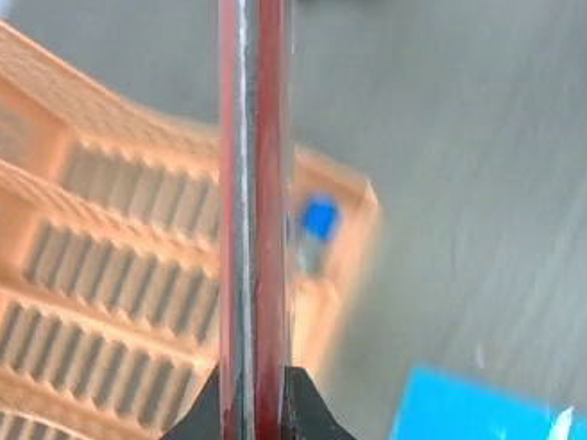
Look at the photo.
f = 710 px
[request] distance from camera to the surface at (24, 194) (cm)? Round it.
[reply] Roughly 60 cm.
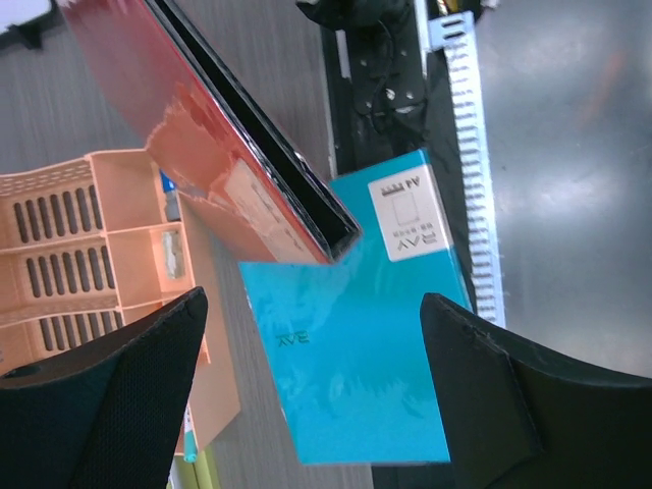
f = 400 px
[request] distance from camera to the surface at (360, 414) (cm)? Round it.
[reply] Roughly 43 cm.
